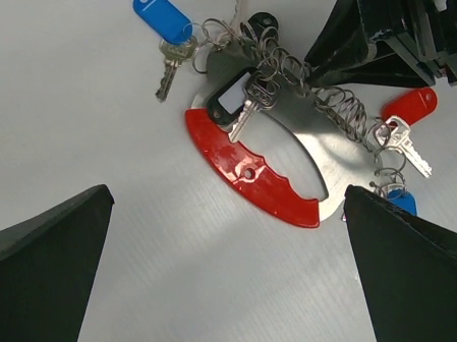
Which direction should the red key seen at <416, 104> be nudged, left or right, to bring it sideways toward the blue tag seen at <157, 10> in the picture? Answer in JSON.
Answer:
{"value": "left"}
Which of the blue tag seen at <157, 10> or the red key seen at <416, 104> does not have the other one to its left, from the camera's view? Answer in JSON.
Answer:
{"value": "the blue tag"}
